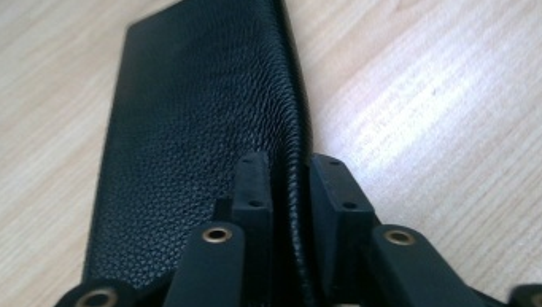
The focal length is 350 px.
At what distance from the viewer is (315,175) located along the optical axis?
93 mm

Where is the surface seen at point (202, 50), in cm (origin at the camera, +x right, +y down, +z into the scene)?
(-3.5, -5.3, 17.5)

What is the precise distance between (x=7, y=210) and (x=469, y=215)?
22.1 cm

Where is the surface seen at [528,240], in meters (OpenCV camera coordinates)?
(0.075, 0.026, 0.103)

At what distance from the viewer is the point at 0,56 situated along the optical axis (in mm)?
285

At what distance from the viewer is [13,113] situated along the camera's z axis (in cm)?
23.2

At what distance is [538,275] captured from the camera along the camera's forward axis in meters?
0.098

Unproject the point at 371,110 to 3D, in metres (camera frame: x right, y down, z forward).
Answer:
(0.040, -0.017, 0.143)

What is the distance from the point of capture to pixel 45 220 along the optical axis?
0.169 meters

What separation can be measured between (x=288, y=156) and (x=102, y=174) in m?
0.096

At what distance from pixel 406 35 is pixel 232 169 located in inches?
3.96

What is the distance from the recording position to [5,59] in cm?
27.8

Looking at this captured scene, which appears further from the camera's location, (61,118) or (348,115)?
(61,118)

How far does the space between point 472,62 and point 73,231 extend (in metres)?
0.189

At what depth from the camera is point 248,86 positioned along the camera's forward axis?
145mm

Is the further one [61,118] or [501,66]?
[61,118]

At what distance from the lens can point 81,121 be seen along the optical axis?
20.1cm

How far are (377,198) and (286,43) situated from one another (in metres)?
0.078

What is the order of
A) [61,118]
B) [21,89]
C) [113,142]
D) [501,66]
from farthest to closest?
[21,89]
[61,118]
[113,142]
[501,66]

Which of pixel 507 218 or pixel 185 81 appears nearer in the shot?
pixel 507 218

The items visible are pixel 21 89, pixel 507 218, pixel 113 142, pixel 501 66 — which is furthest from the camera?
pixel 21 89

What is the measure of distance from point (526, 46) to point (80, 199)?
0.675 feet

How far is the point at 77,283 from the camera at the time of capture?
5.64 inches
